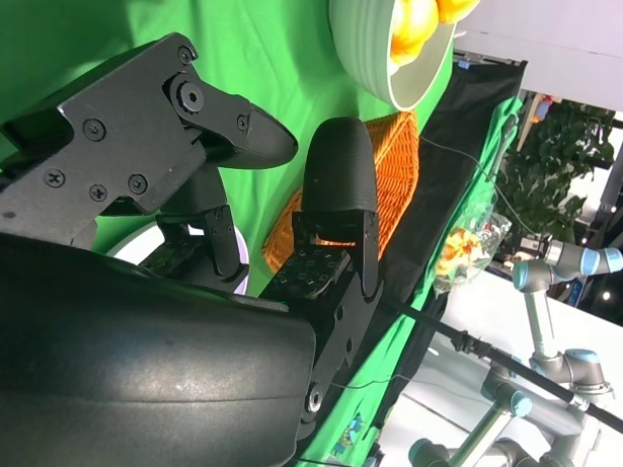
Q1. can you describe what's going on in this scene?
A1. a black gripper reaches over a table covered in bright green cloth, with a pale bowl of orange-yellow items, an orange woven basket and a partly hidden white round object nearby. past the table there's a strip of black fabric, a clear plastic bag with something orange and yellow in it, and a grey and blue robot arm. leafy greenery shows in the background.

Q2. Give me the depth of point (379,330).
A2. 0.908 m

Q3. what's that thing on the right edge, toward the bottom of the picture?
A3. it's a grey robot arm with blue caps on its joints.

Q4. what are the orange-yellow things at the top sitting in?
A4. a pale, whitish bowl

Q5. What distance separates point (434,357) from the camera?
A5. 1.541 m

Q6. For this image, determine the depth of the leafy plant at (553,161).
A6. 3.633 m

